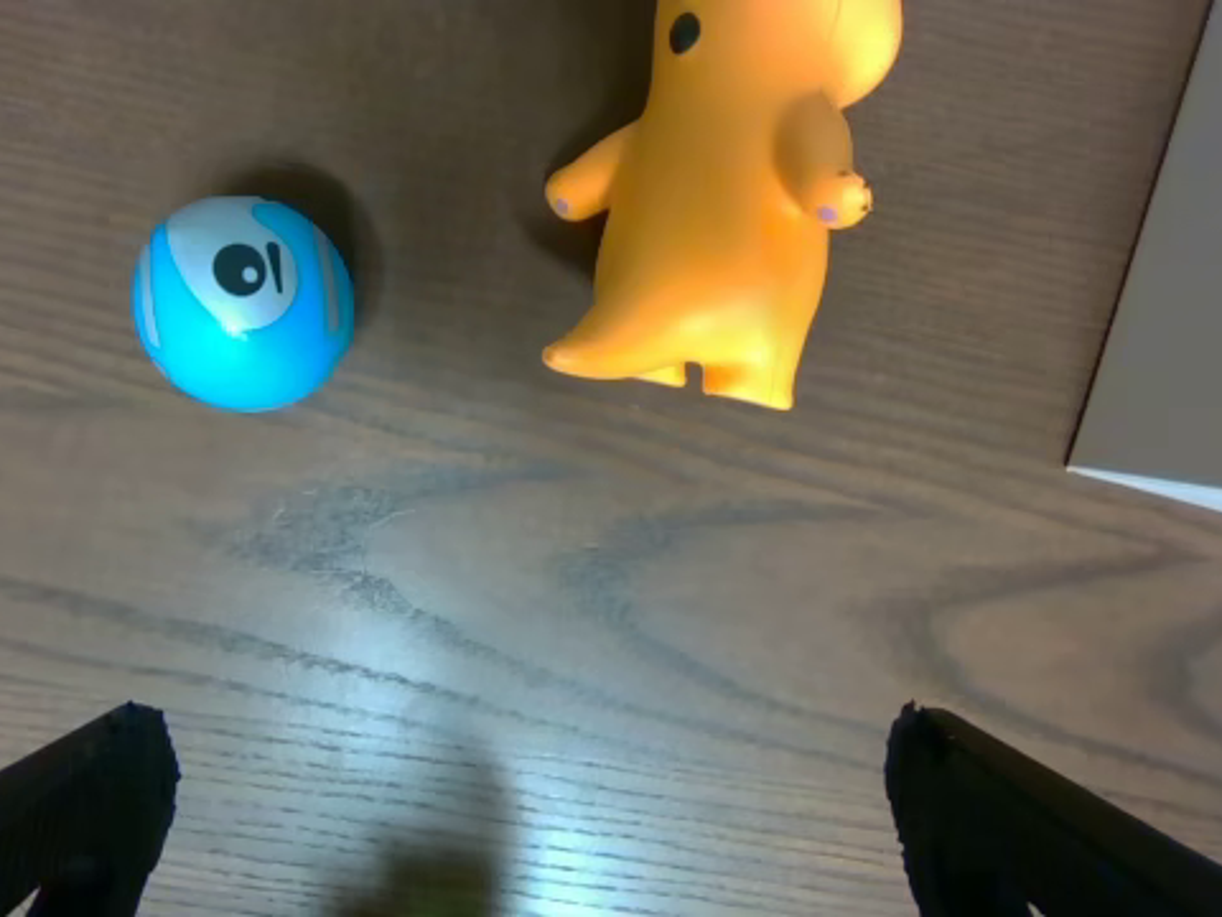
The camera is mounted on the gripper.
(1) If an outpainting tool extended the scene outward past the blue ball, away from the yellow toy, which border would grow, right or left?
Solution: left
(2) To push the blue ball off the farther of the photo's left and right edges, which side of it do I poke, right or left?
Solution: left
